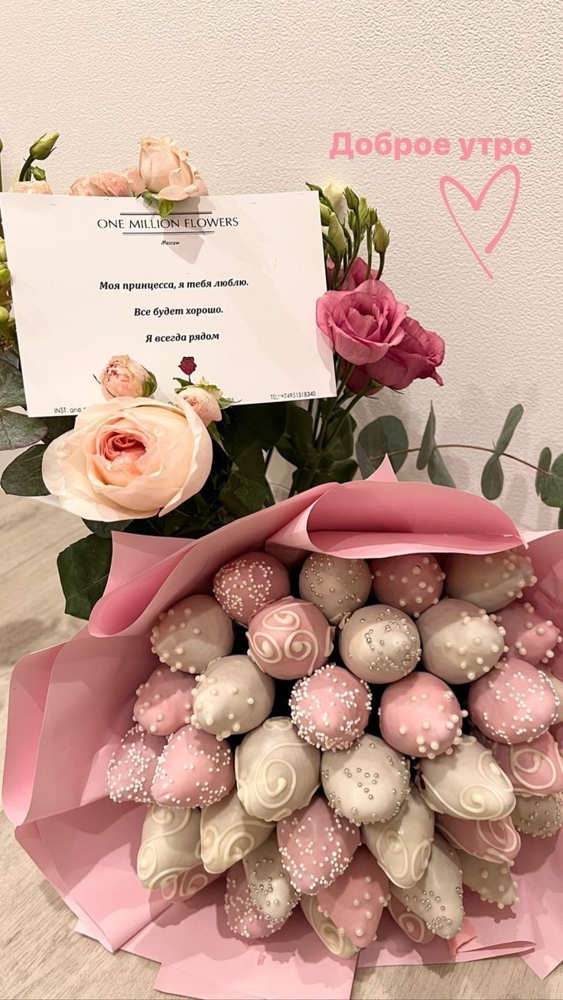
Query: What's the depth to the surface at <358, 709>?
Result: 37.9 cm
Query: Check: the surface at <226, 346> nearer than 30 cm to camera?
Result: no
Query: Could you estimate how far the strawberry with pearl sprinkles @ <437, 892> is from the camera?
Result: 39.5 cm
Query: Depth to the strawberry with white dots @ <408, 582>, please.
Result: 39.9 cm
